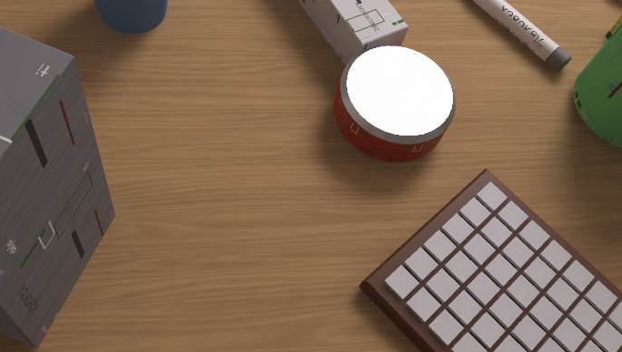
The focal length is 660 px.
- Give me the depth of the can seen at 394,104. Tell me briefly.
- I'd say 46.0 cm.
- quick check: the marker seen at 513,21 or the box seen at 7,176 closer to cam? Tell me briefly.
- I'd say the box.
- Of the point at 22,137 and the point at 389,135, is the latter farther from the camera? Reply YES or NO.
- YES.
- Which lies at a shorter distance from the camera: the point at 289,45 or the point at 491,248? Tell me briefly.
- The point at 491,248, it seems.
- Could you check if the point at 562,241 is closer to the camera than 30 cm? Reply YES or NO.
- NO.
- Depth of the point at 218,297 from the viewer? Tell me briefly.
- Maybe 41.3 cm.
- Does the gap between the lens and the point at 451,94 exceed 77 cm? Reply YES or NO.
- NO.
